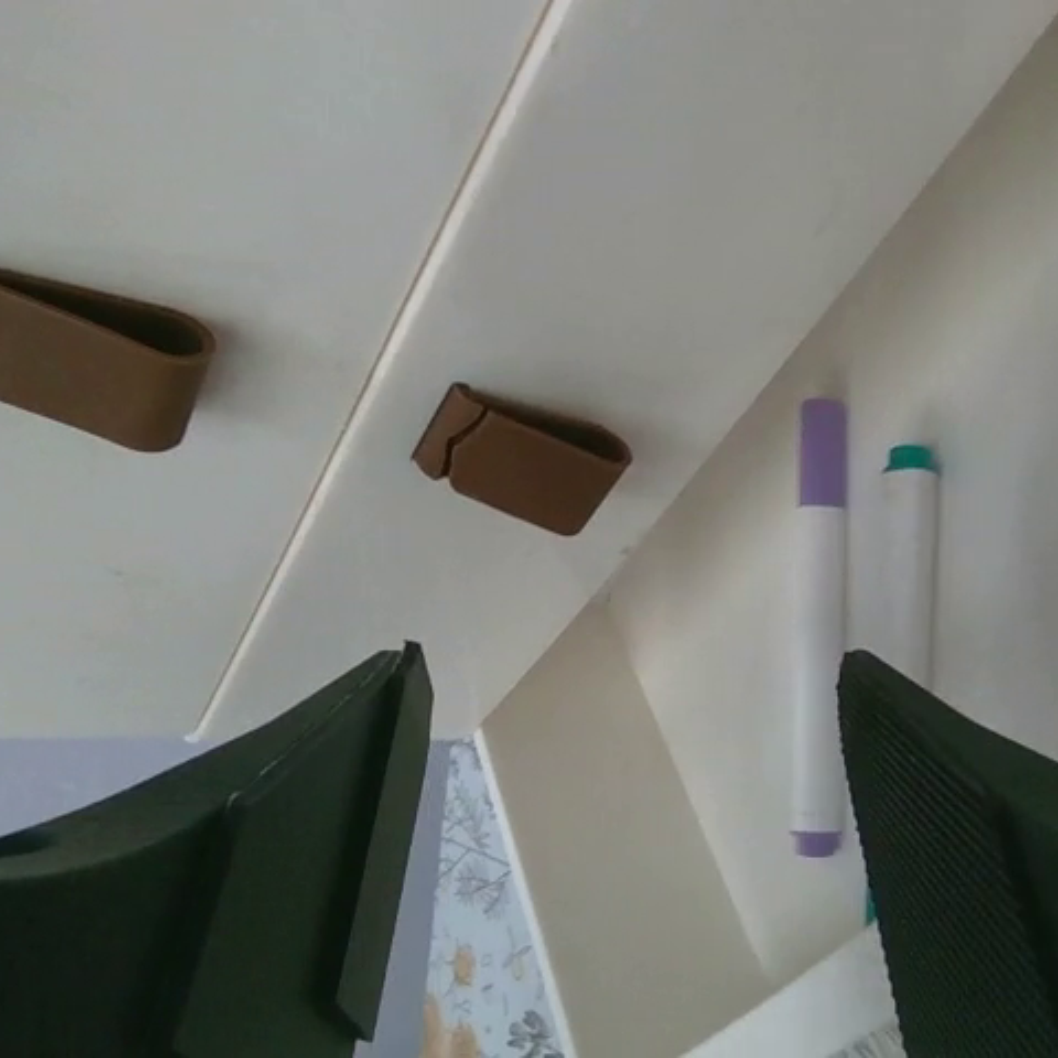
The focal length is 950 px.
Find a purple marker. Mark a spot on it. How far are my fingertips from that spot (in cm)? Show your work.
Where the fingertips would meet: pixel (629, 659), depth ≈ 14.9 cm
Purple marker: pixel (816, 825), depth ≈ 26.9 cm
Ahead = object depth - fingertip depth = 26.9 - 14.9 = 12.0 cm
Right of the fingertips ≈ 5.1 cm
Down from the fingertips ≈ 6.3 cm
Total distance = sqrt(ahead^2 + right^2 + down^2) = sqrt(12.0^2 + 5.1^2 + 6.3^2) = 14.5 cm
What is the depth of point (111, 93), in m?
0.115
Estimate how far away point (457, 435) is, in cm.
17.2
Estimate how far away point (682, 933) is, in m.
0.261
